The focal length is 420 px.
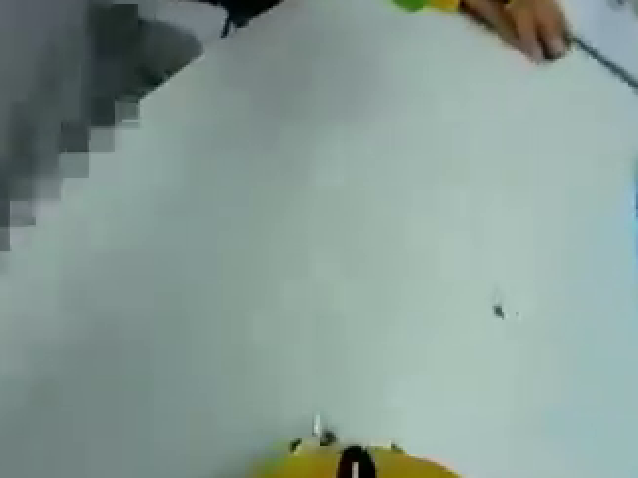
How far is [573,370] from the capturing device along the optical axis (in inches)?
6.27

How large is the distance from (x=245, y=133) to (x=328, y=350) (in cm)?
11.1

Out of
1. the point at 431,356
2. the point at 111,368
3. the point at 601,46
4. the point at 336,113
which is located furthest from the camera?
the point at 601,46

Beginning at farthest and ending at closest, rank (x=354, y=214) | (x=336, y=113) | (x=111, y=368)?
1. (x=336, y=113)
2. (x=354, y=214)
3. (x=111, y=368)

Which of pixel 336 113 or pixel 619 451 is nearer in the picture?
pixel 619 451

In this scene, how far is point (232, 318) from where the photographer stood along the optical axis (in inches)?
5.85

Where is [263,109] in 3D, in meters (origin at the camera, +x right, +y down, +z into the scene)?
(-0.029, -0.067, 0.207)

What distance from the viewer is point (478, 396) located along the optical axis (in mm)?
147

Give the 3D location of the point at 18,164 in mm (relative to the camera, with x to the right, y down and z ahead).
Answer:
(-150, -38, 166)

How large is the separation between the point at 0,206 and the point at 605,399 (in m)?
0.299

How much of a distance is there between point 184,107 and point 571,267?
219 millimetres

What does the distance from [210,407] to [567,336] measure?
16.0 cm

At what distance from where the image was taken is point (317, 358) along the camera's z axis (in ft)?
0.480

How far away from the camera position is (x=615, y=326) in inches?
6.95

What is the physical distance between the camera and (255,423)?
0.427 feet

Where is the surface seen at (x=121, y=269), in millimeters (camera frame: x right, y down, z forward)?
(-78, 11, 150)

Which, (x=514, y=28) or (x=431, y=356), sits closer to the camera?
(x=431, y=356)

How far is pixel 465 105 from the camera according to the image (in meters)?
0.242

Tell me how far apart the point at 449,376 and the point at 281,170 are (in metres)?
0.114

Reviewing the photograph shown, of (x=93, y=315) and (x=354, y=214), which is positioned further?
(x=354, y=214)

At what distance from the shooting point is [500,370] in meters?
0.155

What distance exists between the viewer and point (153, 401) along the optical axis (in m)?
0.127

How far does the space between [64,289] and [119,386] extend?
0.150 ft
